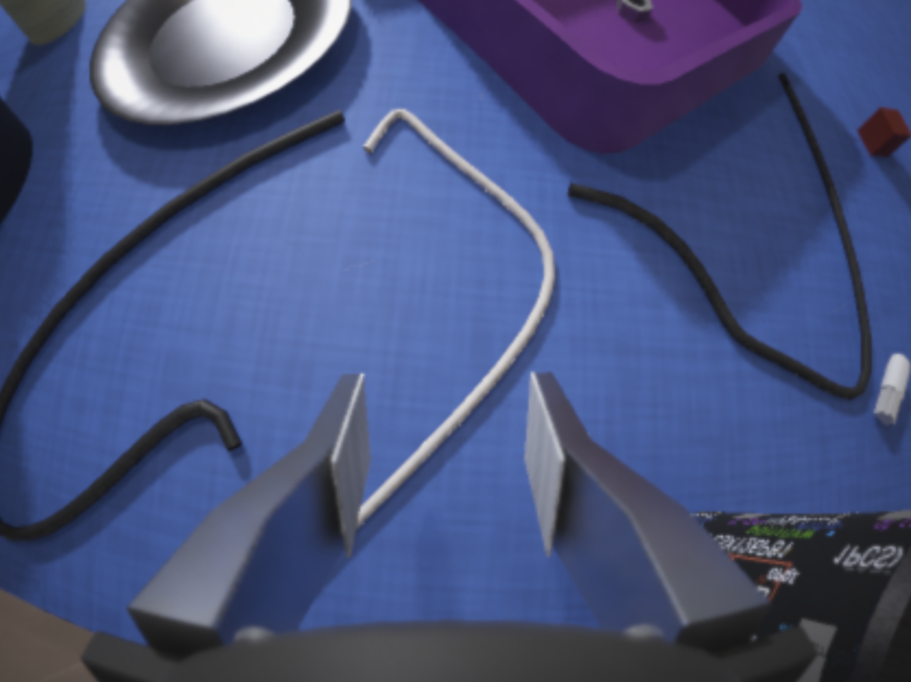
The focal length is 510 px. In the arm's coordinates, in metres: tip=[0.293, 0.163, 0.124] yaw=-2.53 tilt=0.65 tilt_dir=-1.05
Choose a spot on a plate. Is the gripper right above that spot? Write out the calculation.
Plate: pixel (219, 31)
Going straight down, the gripper lands at: (436, 437)
Error right in the image ≈ -0.121 m
Error up in the image ≈ 0.205 m
Image right, in the arm's axes = (cos(yaw), sin(yaw)) = (cos(-2.53), sin(-2.53)) = (-0.819, -0.574)
Image up, in the arm's axes = (-sin(yaw), cos(yaw)) = (0.574, -0.819)
Move = error right * image right + error up * image up = -0.121 * (-0.819, -0.574) + 0.205 * (0.574, -0.819) = (0.217, -0.098) m
Goal = tip + move = (0.293, 0.163) + (0.217, -0.098) = (0.510, 0.065) m
Distance to move = sqrt(0.217^2 + (-0.098)^2) = 0.238 m
Lined up (within 0.02 m)? 0.238 >= 0.02, so no
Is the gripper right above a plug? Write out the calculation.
Plug: pixel (892, 390)
Going straight down, the gripper lands at: (436, 437)
Error right in the image ≈ 0.226 m
Error up in the image ≈ 0.000 m
Image right, in the arm's axes = (cos(yaw), sin(yaw)) = (cos(-2.53), sin(-2.53)) = (-0.819, -0.574)
Image up, in the arm's axes = (-sin(yaw), cos(yaw)) = (0.574, -0.819)
Move = error right * image right + error up * image up = 0.226 * (-0.819, -0.574) + 0.000 * (0.574, -0.819) = (-0.185, -0.130) m
Goal = tip + move = (0.293, 0.163) + (-0.185, -0.130) = (0.108, 0.033) m
Distance to move = sqrt((-0.185)^2 + (-0.130)^2) = 0.226 m
Lined up (within 0.02 m)? 0.226 >= 0.02, so no
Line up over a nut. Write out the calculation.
Nut: pixel (632, 12)
Going straight down, the gripper lands at: (436, 437)
Error right in the image ≈ 0.114 m
Error up in the image ≈ 0.228 m
Image right, in the arm's axes = (cos(yaw), sin(yaw)) = (cos(-2.53), sin(-2.53)) = (-0.819, -0.574)
Image up, in the arm's axes = (-sin(yaw), cos(yaw)) = (0.574, -0.819)
Move = error right * image right + error up * image up = 0.114 * (-0.819, -0.574) + 0.228 * (0.574, -0.819) = (0.038, -0.252) m
Goal = tip + move = (0.293, 0.163) + (0.038, -0.252) = (0.331, -0.089) m
Distance to move = sqrt(0.038^2 + (-0.252)^2) = 0.255 m
Lined up before moving (within 0.02 m)? 0.255 >= 0.02, so no
